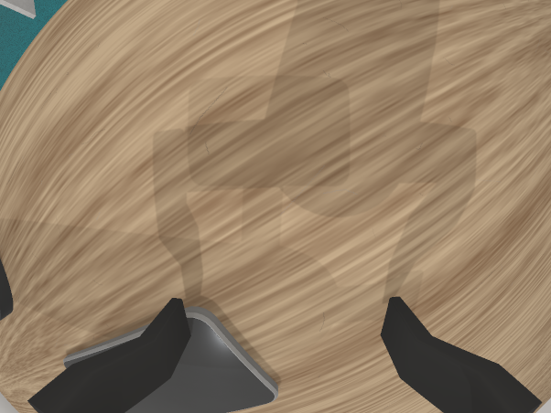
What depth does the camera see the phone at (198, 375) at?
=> 10.3 centimetres
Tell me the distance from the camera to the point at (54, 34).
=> 7.6 centimetres
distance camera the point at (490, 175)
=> 9.1 centimetres
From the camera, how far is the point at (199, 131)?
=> 8.9 centimetres
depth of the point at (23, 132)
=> 8.7 centimetres
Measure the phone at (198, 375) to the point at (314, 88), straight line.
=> 14.5 centimetres
